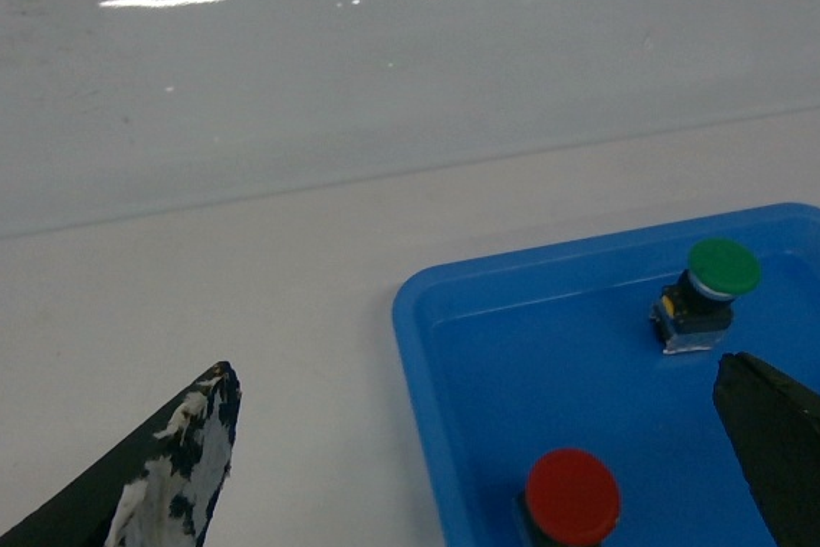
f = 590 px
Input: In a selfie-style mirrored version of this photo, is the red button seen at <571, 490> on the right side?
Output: no
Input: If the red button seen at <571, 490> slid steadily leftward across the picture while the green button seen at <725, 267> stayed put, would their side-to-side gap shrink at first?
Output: no
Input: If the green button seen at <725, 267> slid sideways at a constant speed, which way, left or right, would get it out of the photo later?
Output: left
